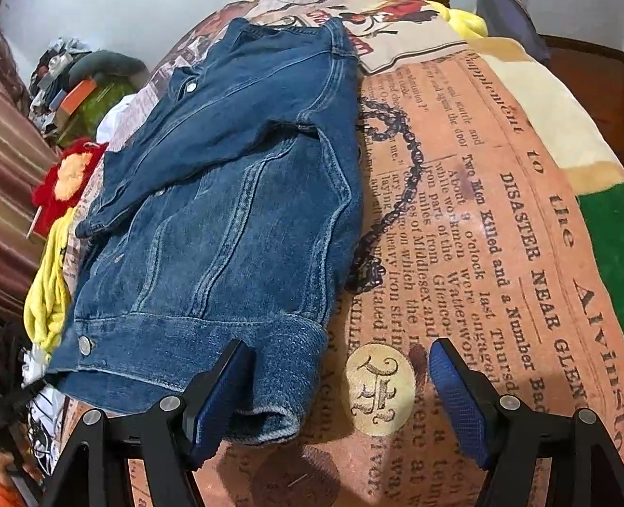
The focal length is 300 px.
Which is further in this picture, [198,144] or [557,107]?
[198,144]

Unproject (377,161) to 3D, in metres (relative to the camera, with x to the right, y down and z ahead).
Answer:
(0.052, -0.075, 0.229)

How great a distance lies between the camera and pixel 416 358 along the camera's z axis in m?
0.12

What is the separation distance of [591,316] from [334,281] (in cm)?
15.0

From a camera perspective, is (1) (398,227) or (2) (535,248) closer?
(2) (535,248)

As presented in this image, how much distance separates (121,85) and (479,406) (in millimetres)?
2107

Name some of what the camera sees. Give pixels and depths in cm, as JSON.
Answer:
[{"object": "blue denim jacket", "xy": [224, 207], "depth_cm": 20.0}, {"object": "newspaper-print orange sheet", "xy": [481, 252], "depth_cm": 15.8}]

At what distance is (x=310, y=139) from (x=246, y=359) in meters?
0.18

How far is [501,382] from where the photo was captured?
0.10m

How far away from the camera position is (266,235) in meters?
0.17

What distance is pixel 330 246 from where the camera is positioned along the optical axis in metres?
0.16

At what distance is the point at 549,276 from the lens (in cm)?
13.1

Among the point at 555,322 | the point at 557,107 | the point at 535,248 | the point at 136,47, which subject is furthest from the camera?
the point at 136,47

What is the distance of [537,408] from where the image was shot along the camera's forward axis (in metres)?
0.09

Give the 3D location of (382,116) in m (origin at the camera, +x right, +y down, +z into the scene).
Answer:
(0.063, -0.128, 0.250)

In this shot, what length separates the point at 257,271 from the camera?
0.510 ft

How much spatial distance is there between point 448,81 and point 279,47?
22.3 cm

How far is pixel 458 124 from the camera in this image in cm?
20.9
